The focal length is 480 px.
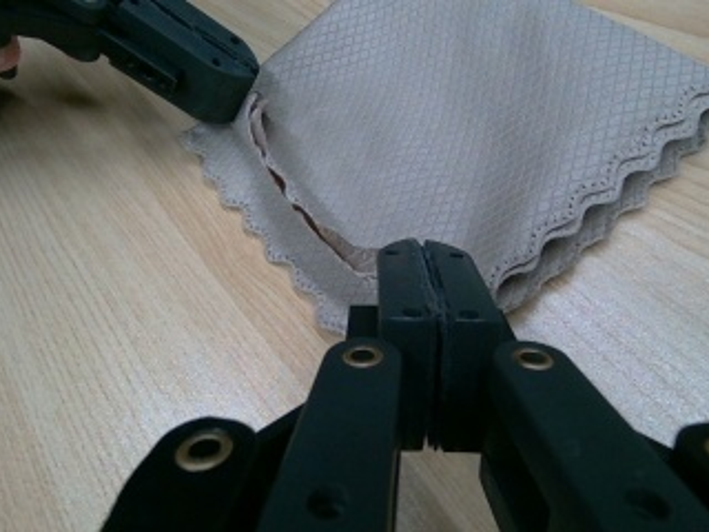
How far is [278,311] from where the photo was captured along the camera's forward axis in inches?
5.17

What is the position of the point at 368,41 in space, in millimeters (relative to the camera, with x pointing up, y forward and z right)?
(80, 170, 5)

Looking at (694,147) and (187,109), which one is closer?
(694,147)

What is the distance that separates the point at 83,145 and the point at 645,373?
0.662ft

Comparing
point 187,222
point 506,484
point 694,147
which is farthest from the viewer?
point 187,222

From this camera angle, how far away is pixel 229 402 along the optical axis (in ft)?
0.398

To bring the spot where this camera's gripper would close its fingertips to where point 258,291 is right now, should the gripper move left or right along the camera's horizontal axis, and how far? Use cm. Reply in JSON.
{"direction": "left", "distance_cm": 4.2}

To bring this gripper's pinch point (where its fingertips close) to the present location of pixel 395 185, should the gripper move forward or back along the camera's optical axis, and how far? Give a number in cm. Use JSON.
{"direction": "forward", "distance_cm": 2.2}

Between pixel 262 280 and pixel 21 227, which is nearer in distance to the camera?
pixel 262 280

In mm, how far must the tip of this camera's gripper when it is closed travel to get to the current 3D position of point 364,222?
27

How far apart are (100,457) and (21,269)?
7.7 cm

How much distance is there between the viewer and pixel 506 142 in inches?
5.44

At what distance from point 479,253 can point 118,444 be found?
100 millimetres

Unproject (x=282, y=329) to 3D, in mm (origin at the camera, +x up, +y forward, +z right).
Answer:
(-17, 128, -19)

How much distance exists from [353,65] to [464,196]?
3.00 inches

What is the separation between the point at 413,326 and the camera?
2.91 inches

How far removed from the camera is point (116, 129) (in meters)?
0.190

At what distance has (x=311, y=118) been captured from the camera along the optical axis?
0.541 ft

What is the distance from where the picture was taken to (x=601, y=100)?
133mm

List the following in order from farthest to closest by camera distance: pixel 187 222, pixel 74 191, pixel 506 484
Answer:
1. pixel 74 191
2. pixel 187 222
3. pixel 506 484

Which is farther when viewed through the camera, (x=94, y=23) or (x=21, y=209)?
(x=21, y=209)

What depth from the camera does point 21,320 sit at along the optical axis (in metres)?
0.151

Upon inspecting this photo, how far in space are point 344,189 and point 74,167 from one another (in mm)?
110

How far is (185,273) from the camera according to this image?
146 millimetres

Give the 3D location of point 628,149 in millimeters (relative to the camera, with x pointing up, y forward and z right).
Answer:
(31, 124, 73)

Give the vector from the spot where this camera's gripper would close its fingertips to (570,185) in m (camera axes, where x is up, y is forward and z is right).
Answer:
(0.027, 0.006, 0.039)

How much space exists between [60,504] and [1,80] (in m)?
0.203
